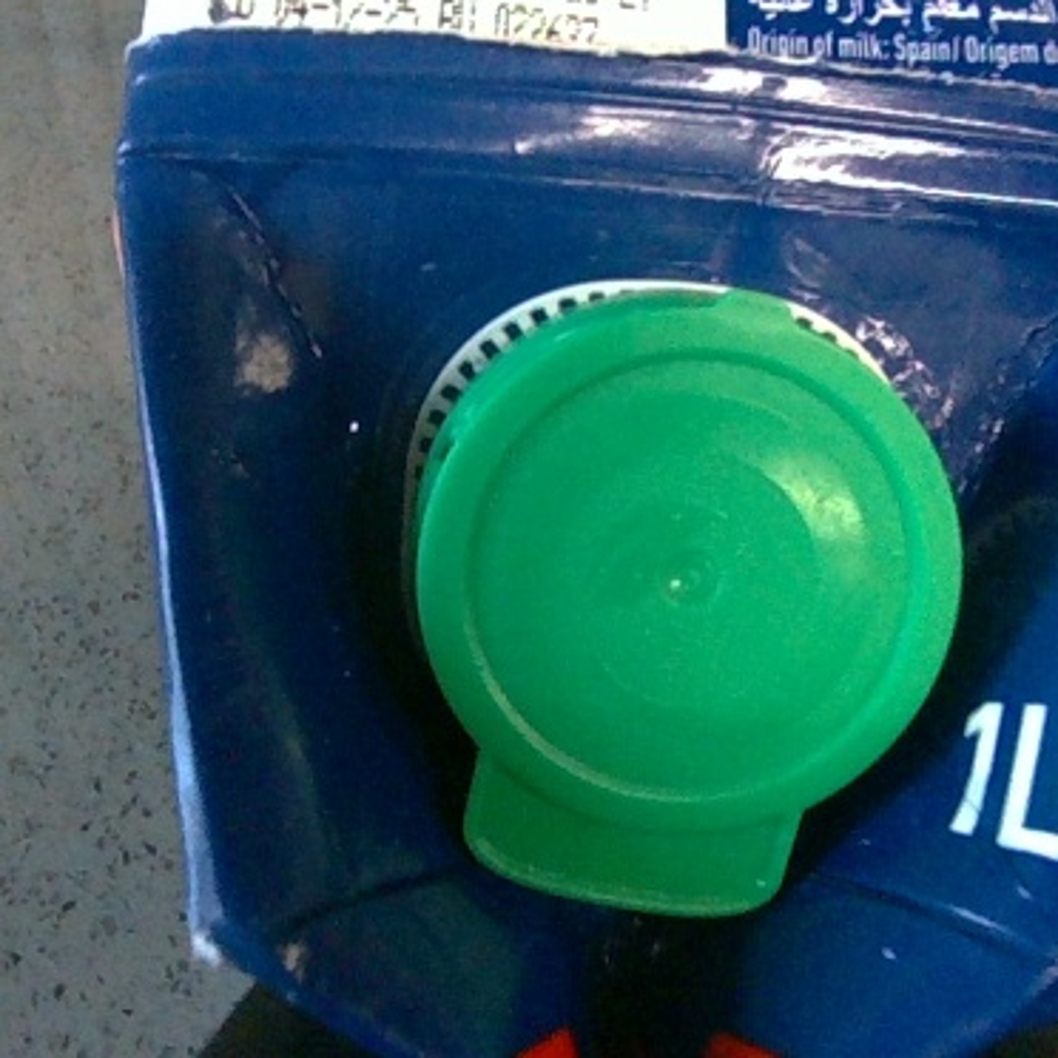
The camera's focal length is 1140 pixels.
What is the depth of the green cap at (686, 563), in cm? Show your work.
Physical size ≈ 3.7 cm
Edge pixels: (686, 294), (686, 914)
Size in the image = 914 − 294 = 620 px
Depth = focal length × physical size / size in the image = 1140 × 3.7 / 620 = 6.8 cm
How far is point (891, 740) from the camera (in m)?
0.065
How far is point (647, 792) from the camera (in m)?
0.065
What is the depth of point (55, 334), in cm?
31.9
